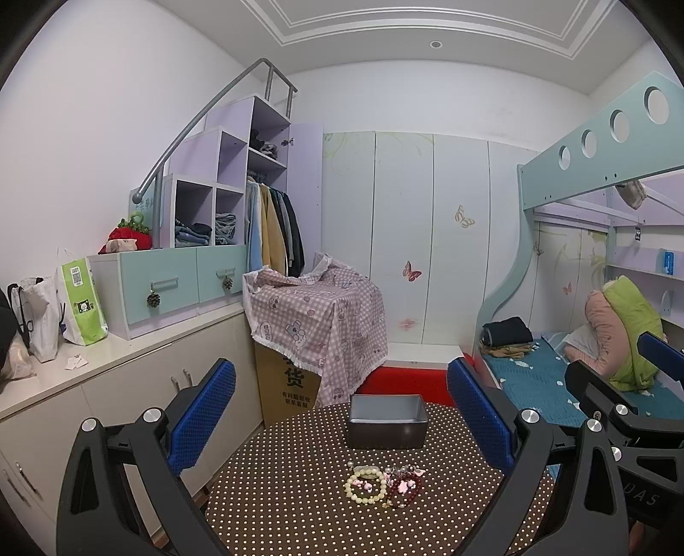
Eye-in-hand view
Operator: Estimate the distance from the camera to the grey box at (388, 421).
Robot: roughly 16 in
Operator: The spot at pixel (511, 150) vs the spot at pixel (307, 489): how much deeper into the scene is the first?
Robot: roughly 43 in
Operator: Could you work out the distance between the round polka-dot table at (299, 492) and the grey box at (388, 421)?
Robot: roughly 8 in
Operator: Compared with the round polka-dot table at (299, 492), is the spot at pixel (325, 130) closer to the camera?
Robot: no
Operator: How distant is the spot at pixel (319, 359) from the spot at pixel (511, 150)?
Robot: roughly 73 in
Operator: Can you tell how far the spot at pixel (239, 136) is from the camera?
Robot: roughly 48 in
Operator: Find the depth of the spot at pixel (319, 359).
Robot: roughly 43 in
Operator: Tell me how far into the scene the spot at pixel (285, 347) sits, measured from the camera.
Robot: roughly 45 in
